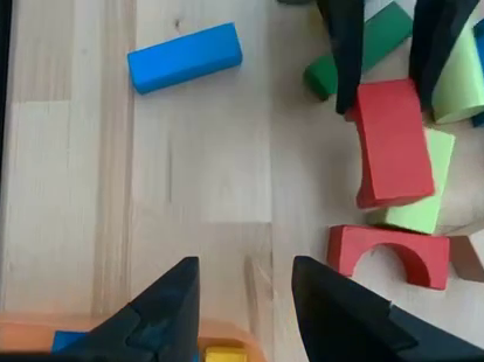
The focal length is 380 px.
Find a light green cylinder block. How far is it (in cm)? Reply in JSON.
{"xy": [462, 94], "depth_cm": 22.2}
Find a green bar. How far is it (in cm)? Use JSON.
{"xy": [388, 27], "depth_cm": 24.2}
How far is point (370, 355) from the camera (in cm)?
6.9
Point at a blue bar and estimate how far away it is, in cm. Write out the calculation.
Pixel: (165, 64)
Endpoints: (131, 75), (238, 42)
Size in the image = sqrt((238 - 131)**2 + (75 - 42)**2) = 112 px
Physical size ~ 7.4 cm
Depth = focal length * physical size / size in the image = 380 * 7.4 / 112 = 25.1 cm
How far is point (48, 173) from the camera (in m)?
0.26
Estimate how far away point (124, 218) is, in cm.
25.4
